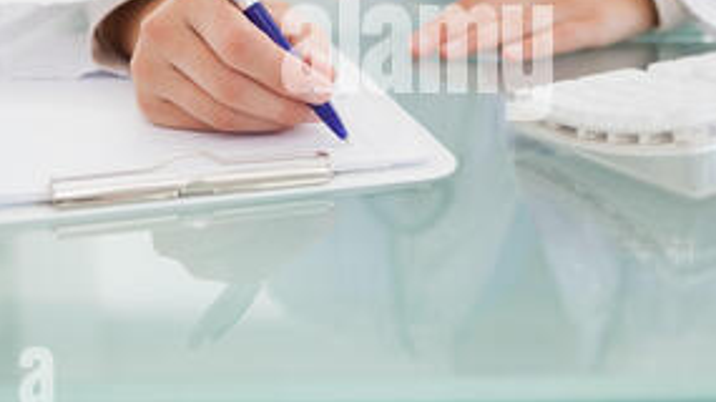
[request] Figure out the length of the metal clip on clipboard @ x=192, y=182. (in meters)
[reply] 0.119
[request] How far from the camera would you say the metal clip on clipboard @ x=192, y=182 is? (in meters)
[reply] 0.648
